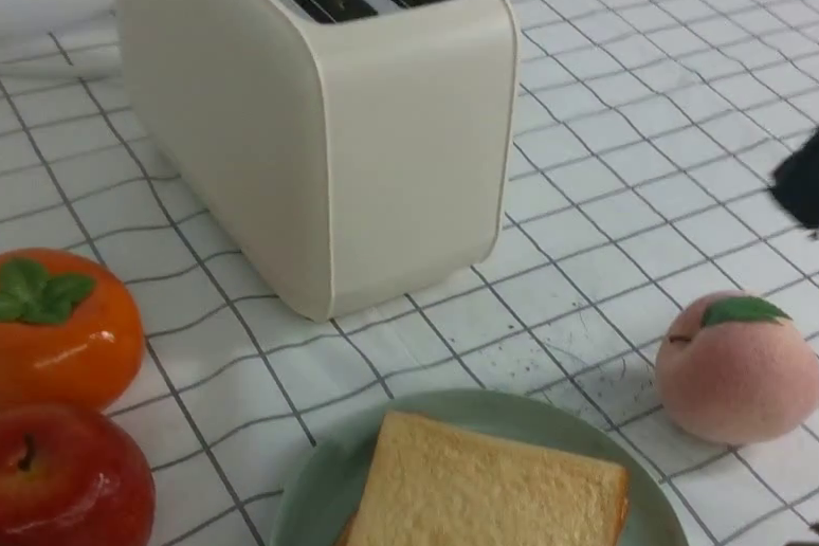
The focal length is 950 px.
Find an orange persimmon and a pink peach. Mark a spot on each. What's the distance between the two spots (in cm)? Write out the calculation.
Orange persimmon: pixel (44, 330), depth ≈ 40.5 cm
Pink peach: pixel (738, 368), depth ≈ 43.3 cm
Gap in the image plane ≈ 30.1 cm
Depth gap = 43.3 - 40.5 = 2.8 cm
Straight-line distance = √(gap in the image plane² + depth gap²) = √(30.1² + 2.8²) = 30.2 cm
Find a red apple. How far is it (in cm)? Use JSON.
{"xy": [40, 505], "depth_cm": 33.7}
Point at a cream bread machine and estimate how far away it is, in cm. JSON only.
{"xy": [335, 166], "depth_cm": 41.3}
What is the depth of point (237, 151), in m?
0.46
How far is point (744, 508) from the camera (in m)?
0.48
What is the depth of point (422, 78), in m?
0.41
